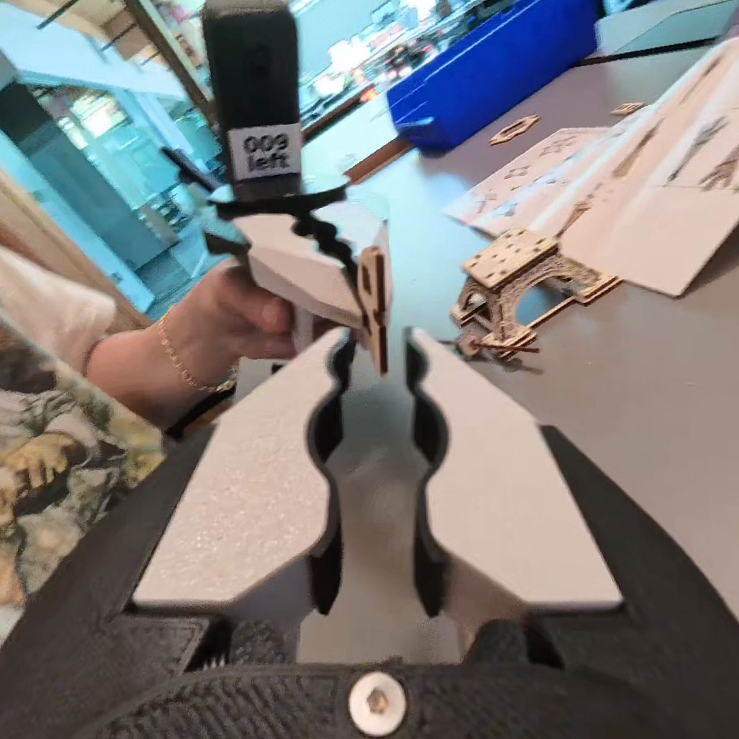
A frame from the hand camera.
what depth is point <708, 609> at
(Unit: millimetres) 61 millimetres.
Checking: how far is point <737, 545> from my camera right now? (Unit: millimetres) 148 millimetres.
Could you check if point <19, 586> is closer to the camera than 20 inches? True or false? True.
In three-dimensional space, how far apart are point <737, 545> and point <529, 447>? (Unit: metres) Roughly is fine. 0.11 metres.
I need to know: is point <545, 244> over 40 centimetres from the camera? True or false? False.
